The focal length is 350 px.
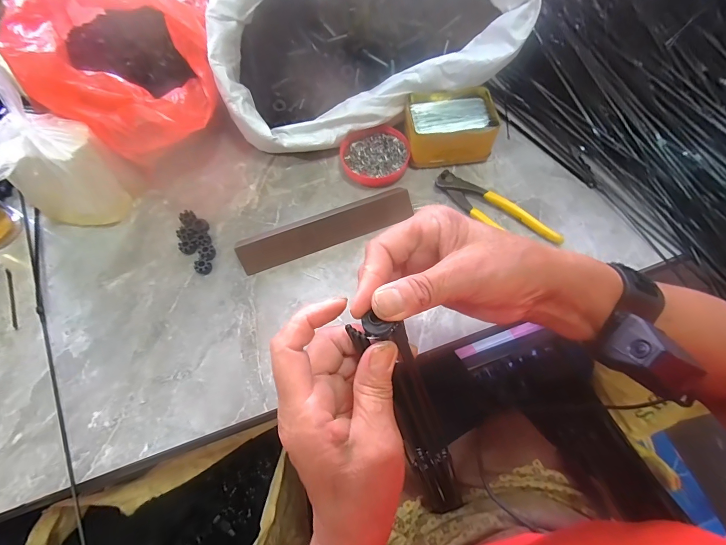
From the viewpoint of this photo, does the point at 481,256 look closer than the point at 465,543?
Yes

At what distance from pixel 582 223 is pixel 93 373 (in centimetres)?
59.2

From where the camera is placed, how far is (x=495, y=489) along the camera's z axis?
446 millimetres

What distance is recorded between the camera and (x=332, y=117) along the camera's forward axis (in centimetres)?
44.8

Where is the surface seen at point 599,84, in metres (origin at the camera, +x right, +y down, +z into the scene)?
(0.310, -0.246, 0.453)

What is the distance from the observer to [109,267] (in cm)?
43.1

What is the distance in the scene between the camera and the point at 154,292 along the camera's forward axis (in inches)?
16.18

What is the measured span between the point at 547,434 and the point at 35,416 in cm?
111.6

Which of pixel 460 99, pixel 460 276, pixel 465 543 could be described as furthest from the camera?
pixel 460 99

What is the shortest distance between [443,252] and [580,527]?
0.230m

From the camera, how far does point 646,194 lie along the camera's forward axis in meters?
0.423

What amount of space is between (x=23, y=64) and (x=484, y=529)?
2.328 feet

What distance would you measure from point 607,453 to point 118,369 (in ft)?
3.683

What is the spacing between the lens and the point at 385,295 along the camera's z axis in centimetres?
19.5

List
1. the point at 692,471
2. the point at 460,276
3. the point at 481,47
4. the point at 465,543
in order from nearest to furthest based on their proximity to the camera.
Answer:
the point at 460,276 → the point at 465,543 → the point at 481,47 → the point at 692,471

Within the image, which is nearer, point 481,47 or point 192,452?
point 481,47

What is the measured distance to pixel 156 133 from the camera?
411 mm

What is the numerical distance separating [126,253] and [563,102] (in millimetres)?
612

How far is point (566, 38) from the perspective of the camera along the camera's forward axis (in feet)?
1.566

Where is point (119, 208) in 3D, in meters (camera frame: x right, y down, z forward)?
(-0.319, -0.084, 0.454)

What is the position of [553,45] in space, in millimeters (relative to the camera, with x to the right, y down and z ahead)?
(266, -316, 483)

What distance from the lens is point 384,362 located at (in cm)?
20.2

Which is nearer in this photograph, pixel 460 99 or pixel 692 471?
pixel 460 99
